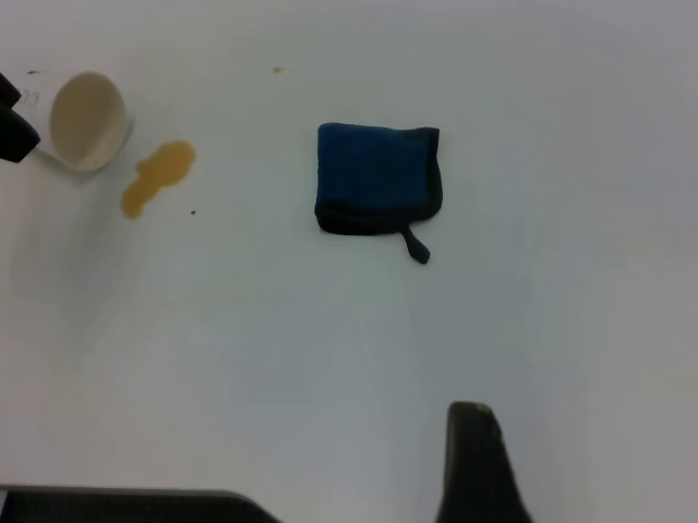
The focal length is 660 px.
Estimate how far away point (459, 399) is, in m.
0.49
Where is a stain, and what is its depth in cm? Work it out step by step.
Location: (168, 166)
Edges: (121, 205), (191, 146)
Apparent size = √((191 − 121)² + (205 − 146)²) = 92 px
Real size ≈ 8.8 cm
Distance from the camera = focal length × real size / apparent size = 660 × 8.8 / 92 = 63.1 cm
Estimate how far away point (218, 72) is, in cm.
69.0
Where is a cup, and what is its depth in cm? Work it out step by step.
Location: (76, 111)
Edges: (64, 163), (66, 73)
Apparent size = √((66 − 64)² + (163 − 73)²) = 90 px
Real size ≈ 7.7 cm
Distance from the camera = focal length × real size / apparent size = 660 × 7.7 / 90 = 56.5 cm
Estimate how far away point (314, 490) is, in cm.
46.0
